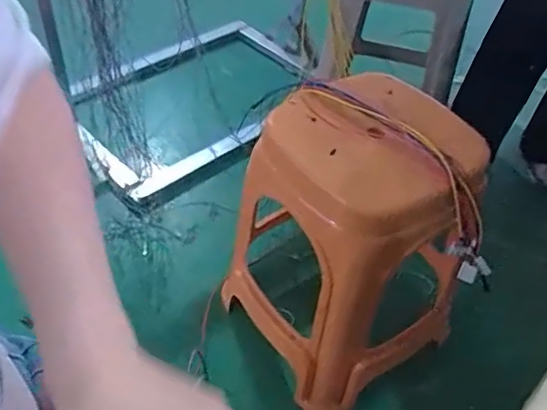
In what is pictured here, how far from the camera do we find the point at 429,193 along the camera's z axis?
2.321 feet

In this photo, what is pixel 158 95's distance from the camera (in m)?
1.44

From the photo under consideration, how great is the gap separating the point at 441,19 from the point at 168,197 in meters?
0.71

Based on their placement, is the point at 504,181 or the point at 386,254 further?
the point at 504,181

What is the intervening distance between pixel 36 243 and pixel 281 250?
894 mm

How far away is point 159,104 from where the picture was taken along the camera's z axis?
4.729 feet

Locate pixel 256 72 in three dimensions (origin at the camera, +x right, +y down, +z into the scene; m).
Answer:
(-0.053, -0.400, 1.660)

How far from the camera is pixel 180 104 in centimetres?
143.7

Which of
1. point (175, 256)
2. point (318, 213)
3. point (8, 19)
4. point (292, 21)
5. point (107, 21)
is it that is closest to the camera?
point (8, 19)

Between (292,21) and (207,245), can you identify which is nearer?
(207,245)

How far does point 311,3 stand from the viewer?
4.852 ft

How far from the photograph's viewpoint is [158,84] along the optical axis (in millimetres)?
1430

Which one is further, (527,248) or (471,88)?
(471,88)

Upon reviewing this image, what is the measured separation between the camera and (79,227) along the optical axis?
0.32 metres

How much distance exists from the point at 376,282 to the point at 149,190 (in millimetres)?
653

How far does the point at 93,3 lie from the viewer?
0.92 meters

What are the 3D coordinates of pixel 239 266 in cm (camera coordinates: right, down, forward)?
(-5.9, 10.8, 96.4)

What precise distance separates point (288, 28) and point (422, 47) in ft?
1.50

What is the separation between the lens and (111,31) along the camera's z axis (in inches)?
37.20

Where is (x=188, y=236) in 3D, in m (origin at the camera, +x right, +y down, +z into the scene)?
(-0.187, 0.070, 1.206)

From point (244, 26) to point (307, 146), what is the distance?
96.3 centimetres

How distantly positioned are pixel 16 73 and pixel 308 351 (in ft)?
2.22

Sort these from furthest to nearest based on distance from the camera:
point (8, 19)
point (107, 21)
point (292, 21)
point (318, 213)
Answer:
point (292, 21) > point (107, 21) > point (318, 213) > point (8, 19)
